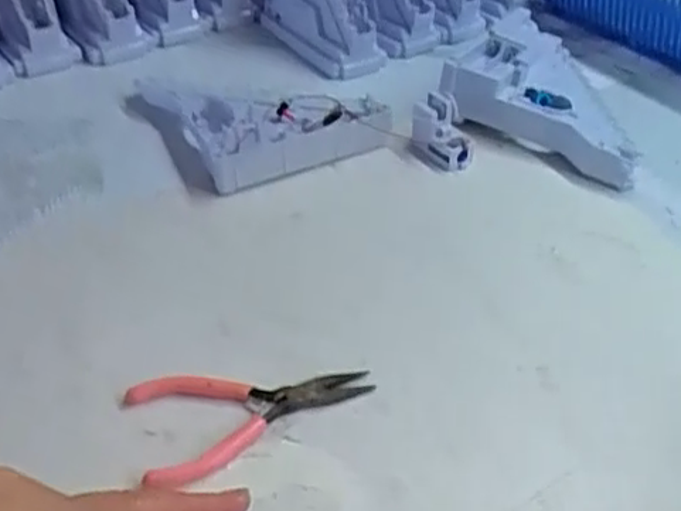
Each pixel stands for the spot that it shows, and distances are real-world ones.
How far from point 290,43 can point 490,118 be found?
202 mm

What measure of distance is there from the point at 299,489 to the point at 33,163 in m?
0.299

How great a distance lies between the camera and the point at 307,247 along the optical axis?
1.770 ft

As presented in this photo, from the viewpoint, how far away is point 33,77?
676 millimetres

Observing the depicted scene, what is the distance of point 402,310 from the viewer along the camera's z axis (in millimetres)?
494

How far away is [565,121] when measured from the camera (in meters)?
0.598

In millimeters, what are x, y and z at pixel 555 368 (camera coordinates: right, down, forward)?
(117, 62, 455)

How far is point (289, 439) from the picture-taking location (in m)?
0.423

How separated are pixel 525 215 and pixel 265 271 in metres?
0.173

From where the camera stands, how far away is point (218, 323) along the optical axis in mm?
479

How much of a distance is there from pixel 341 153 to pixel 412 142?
50mm

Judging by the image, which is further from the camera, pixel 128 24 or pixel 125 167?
pixel 128 24

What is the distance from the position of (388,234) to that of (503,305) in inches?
3.63

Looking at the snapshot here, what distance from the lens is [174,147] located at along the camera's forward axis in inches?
24.10

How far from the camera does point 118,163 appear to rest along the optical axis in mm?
594

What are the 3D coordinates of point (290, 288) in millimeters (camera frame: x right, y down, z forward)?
(-29, 19, 511)

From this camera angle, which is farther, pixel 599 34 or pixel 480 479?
pixel 599 34

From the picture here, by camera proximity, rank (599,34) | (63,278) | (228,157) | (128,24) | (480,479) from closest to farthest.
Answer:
(480,479) → (63,278) → (228,157) → (128,24) → (599,34)

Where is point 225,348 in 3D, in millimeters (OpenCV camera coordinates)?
(-60, 50, 462)

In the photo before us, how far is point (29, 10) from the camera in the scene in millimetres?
670

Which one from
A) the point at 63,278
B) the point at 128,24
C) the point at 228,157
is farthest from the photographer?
the point at 128,24

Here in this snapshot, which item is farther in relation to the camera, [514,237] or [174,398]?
[514,237]

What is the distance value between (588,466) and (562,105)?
0.294m
